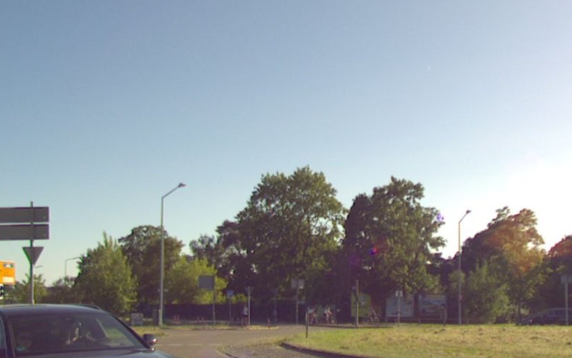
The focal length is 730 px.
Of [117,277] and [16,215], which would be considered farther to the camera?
[117,277]

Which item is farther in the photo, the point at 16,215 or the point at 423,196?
the point at 423,196

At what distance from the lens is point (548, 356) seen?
16.0m

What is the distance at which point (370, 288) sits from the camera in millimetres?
78504

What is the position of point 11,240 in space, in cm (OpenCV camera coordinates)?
(-1002, 222, 2662)

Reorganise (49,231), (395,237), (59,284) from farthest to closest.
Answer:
(395,237), (59,284), (49,231)

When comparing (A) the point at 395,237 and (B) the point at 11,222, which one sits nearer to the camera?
(B) the point at 11,222

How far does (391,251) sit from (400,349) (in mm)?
56315

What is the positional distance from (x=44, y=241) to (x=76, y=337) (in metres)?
18.4

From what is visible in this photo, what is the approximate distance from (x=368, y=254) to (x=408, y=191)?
26.6 feet

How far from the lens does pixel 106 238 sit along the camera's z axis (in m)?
60.2

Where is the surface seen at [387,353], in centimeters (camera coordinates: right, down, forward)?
(254, 419, 1770)

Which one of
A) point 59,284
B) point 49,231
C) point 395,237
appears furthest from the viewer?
point 395,237

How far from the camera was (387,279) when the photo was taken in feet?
257

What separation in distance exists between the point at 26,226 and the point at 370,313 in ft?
185

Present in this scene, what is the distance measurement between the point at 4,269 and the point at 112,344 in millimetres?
44877

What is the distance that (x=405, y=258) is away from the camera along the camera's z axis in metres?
75.0

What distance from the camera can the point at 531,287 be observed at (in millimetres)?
65802

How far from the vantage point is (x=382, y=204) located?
79171mm

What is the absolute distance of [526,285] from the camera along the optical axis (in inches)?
2621

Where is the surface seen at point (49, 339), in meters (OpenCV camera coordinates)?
(-2.90, 1.91, 8.80)

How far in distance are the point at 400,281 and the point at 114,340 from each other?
72626mm

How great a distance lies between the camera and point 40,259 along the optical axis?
26.4 m
